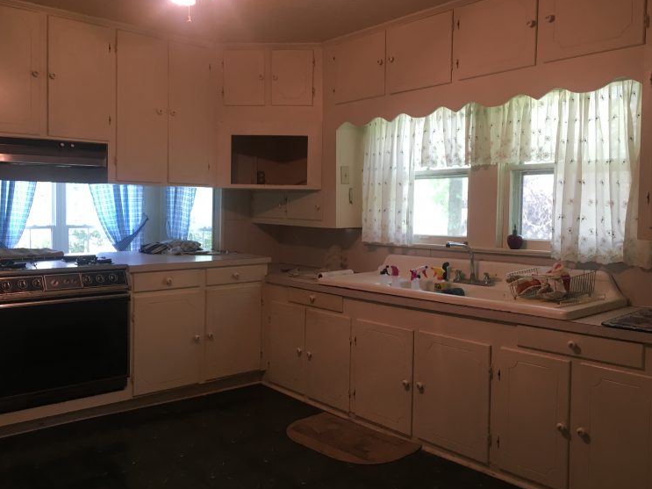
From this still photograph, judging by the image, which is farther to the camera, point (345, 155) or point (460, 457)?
point (345, 155)

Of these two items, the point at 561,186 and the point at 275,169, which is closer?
the point at 561,186

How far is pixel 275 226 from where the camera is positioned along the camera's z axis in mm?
4620

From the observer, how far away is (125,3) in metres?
3.17

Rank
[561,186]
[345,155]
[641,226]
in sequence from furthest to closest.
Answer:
1. [345,155]
2. [561,186]
3. [641,226]

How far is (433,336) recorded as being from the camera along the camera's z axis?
2.79 meters

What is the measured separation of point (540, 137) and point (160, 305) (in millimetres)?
2442

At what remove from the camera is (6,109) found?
3.16m

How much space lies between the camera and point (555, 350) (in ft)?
7.66

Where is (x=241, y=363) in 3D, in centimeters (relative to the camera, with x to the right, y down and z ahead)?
(-59, 83, 382)

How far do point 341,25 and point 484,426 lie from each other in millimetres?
2530

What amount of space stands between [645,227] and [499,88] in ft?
3.38

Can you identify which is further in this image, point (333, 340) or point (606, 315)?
point (333, 340)

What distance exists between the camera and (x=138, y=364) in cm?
336

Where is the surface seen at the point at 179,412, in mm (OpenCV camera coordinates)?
(-903, 1032, 3387)

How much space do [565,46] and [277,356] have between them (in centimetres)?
254

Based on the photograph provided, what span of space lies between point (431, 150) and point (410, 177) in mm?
223

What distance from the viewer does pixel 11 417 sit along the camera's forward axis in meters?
2.92

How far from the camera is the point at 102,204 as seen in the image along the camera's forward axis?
5.70m

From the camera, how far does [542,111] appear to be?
2.96m

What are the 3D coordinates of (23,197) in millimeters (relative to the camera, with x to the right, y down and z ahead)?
(-2881, -443, 5192)

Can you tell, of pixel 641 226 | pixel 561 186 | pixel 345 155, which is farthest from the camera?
pixel 345 155

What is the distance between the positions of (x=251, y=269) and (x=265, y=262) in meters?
0.13
